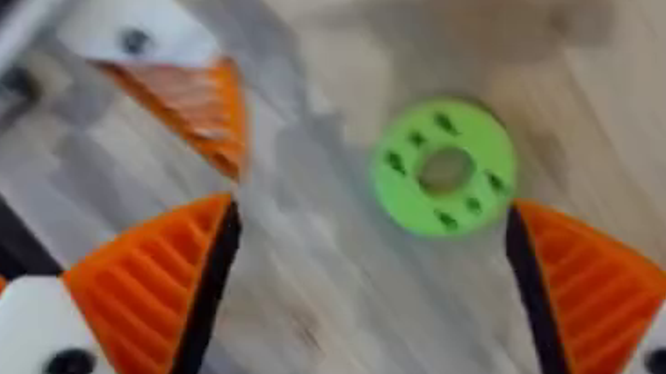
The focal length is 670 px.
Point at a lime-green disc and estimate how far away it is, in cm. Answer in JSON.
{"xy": [445, 129], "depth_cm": 41.6}
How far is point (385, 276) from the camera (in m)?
0.46
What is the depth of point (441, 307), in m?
0.47
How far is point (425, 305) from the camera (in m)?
0.47
